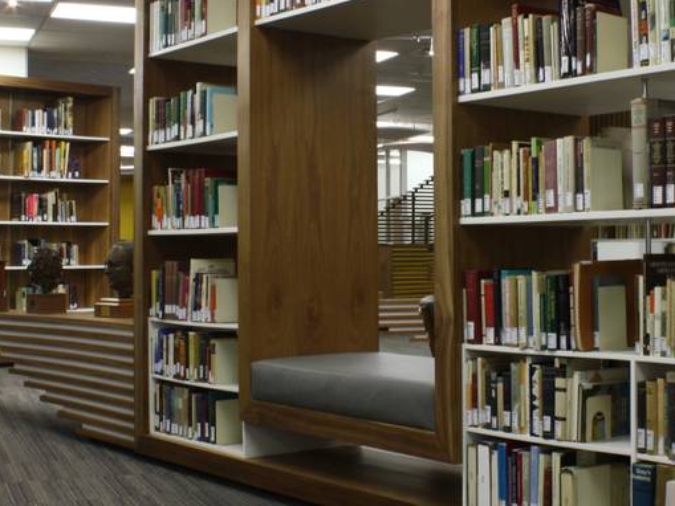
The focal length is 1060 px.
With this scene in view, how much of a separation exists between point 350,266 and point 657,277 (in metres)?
2.12

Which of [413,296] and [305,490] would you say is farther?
[413,296]

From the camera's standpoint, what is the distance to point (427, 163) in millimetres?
27935

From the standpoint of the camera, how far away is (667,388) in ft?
10.6

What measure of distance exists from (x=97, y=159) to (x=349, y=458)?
688 cm

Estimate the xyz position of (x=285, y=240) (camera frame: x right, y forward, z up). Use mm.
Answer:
(-240, 4974, 60)

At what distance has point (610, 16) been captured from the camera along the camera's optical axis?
137 inches

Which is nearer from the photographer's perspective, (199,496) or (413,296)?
(199,496)

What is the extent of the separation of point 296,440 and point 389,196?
2118 centimetres

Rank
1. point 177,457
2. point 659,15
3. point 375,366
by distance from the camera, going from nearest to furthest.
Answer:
point 659,15 < point 375,366 < point 177,457

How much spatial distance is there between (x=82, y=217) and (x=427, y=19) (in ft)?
23.4

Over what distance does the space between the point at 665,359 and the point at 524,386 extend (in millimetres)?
564

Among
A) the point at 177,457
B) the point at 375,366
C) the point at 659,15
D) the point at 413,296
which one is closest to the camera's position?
the point at 659,15

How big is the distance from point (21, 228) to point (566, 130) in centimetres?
797

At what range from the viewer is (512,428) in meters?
3.70

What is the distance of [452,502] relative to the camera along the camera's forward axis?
160 inches

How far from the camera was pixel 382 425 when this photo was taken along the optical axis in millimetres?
4178

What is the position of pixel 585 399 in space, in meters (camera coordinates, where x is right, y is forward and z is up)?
(0.81, 3.48, -0.48)

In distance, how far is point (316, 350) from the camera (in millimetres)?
5106

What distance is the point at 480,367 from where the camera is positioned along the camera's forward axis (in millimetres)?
3799

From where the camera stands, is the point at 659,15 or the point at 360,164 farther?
the point at 360,164

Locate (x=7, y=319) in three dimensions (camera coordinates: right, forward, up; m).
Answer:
(-2.14, 7.01, -0.43)

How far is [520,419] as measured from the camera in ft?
12.0
